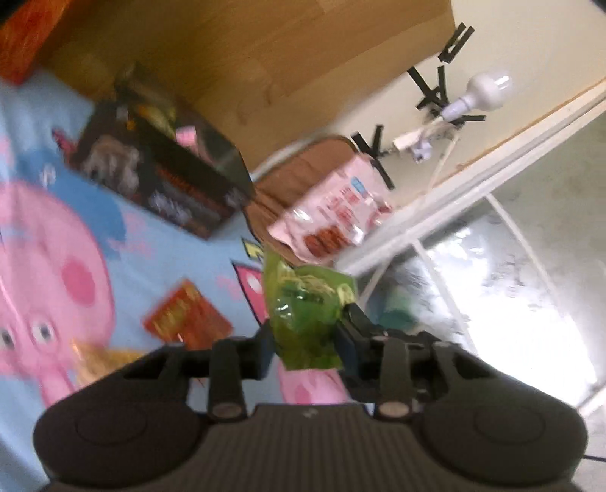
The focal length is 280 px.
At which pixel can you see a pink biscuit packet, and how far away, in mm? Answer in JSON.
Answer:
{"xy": [337, 208], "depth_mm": 508}

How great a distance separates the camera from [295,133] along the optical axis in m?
0.446

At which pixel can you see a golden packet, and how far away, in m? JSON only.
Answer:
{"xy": [99, 360], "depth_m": 0.133}

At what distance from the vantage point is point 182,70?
0.288m

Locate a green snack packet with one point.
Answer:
(307,314)

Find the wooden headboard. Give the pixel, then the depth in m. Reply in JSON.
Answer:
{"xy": [265, 45], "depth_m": 0.297}

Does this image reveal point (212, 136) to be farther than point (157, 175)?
Yes

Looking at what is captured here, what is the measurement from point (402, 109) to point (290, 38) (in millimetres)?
280

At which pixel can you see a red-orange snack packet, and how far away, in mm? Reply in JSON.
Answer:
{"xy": [188, 320], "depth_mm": 228}

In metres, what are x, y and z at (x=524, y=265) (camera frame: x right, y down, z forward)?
(0.578, 0.018, 0.600)

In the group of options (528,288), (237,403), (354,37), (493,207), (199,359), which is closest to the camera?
(237,403)

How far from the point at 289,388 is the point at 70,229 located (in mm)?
274

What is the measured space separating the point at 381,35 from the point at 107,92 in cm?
40.5

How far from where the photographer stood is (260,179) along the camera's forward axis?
1.670 feet

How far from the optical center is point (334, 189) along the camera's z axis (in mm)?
493

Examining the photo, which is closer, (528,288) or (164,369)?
(164,369)

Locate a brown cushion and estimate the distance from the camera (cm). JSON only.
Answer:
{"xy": [299, 170], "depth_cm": 51.2}

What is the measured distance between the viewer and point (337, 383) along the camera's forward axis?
0.401 meters

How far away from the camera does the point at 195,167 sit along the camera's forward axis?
9.37 inches

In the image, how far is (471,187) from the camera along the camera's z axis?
718 mm

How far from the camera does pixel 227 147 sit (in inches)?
14.05

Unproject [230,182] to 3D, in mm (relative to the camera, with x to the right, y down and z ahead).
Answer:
(-80, -77, 271)

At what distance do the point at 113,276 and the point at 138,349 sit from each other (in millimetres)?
60
